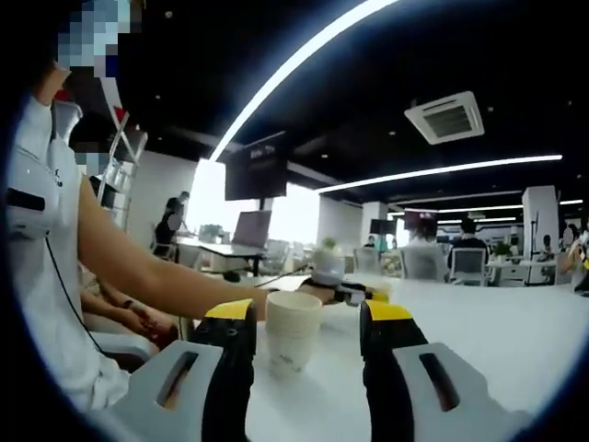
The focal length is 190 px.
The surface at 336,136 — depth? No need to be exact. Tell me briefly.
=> 3.4m.
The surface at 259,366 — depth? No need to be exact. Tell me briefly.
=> 0.2m.
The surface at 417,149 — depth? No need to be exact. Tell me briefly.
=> 3.1m.
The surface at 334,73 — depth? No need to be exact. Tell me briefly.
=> 1.9m.
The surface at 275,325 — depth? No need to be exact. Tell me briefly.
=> 0.2m.
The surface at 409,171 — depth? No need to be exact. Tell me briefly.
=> 3.9m.
